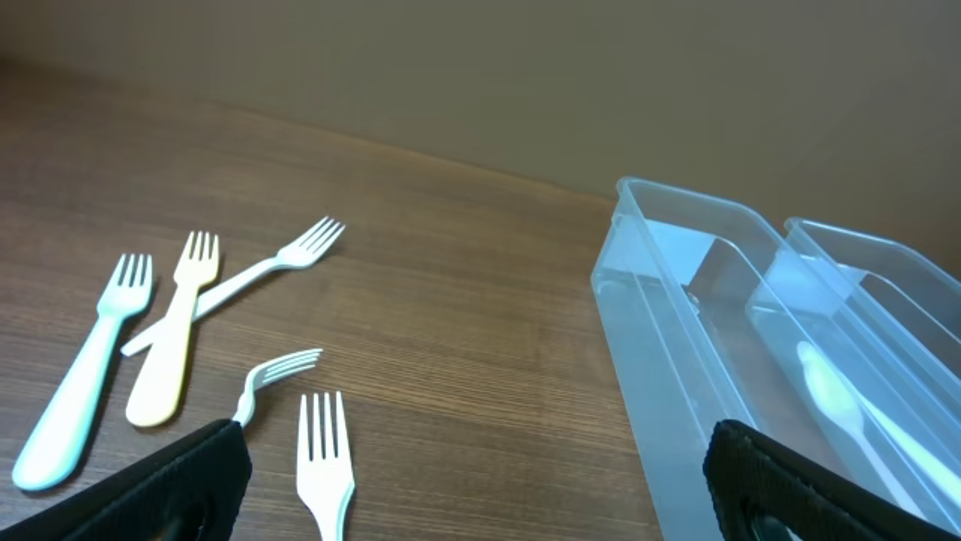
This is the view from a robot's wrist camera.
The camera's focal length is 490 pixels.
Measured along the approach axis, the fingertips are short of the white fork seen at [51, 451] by 3.4 in.
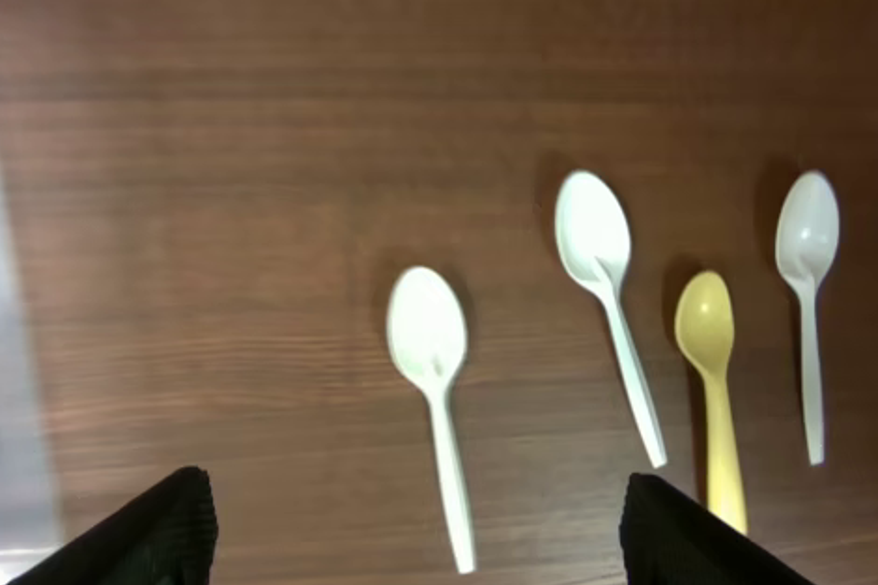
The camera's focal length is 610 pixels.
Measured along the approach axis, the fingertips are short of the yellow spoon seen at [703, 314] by 8.2 in.
